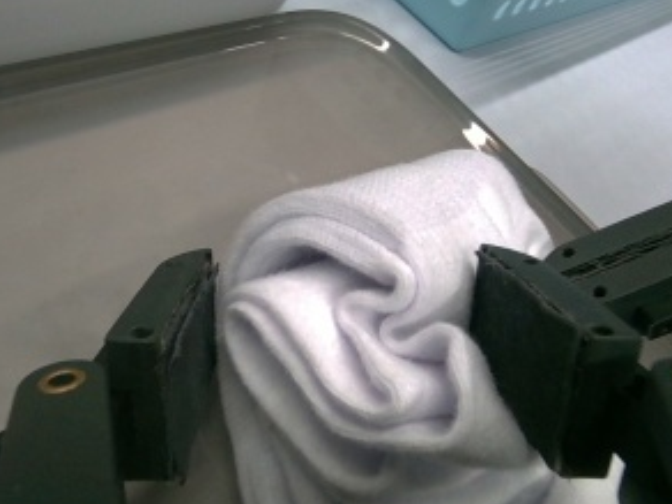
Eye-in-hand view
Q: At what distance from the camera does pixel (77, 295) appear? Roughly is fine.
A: 0.11 m.
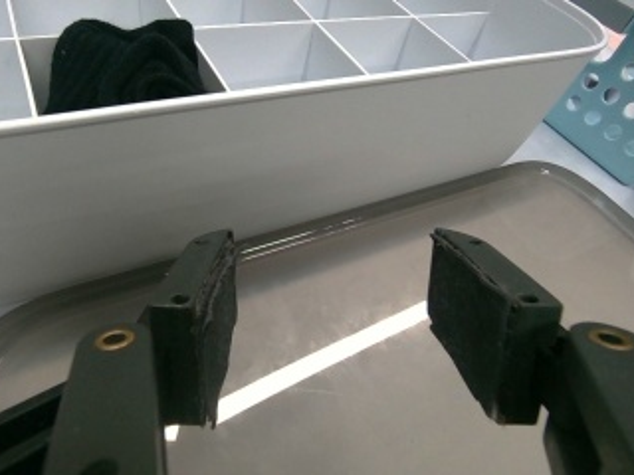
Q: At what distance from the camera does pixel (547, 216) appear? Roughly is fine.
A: 0.24 m.
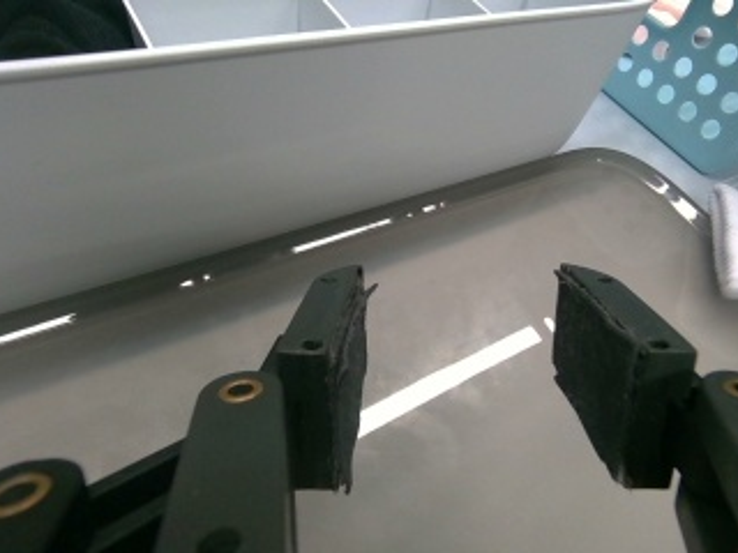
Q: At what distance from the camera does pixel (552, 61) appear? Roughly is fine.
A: 0.17 m.
